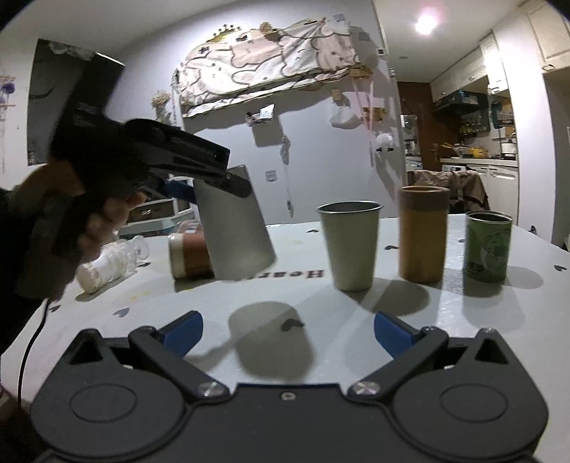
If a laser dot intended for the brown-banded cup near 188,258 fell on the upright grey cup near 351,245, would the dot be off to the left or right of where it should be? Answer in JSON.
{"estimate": "right"}
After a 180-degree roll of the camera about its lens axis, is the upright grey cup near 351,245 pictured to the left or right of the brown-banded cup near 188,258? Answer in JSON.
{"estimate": "left"}
